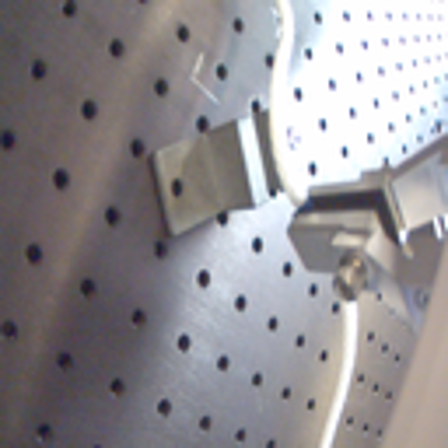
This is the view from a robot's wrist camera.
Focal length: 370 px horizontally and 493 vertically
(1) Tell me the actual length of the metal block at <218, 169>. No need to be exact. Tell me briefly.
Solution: Around 45 mm long.
